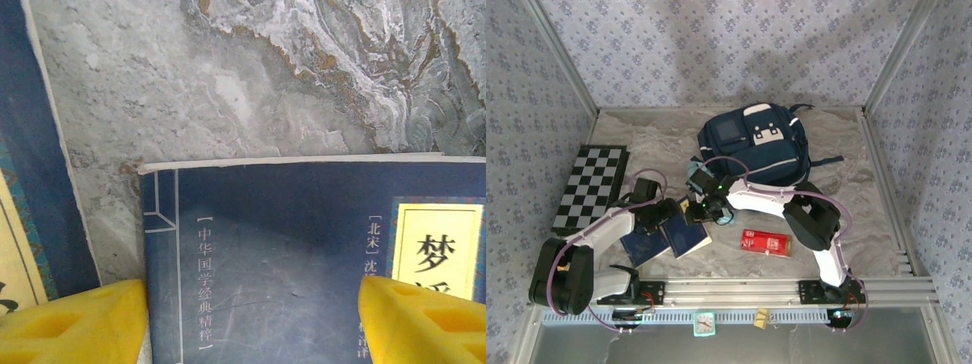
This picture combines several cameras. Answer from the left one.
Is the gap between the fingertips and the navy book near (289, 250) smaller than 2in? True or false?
True.

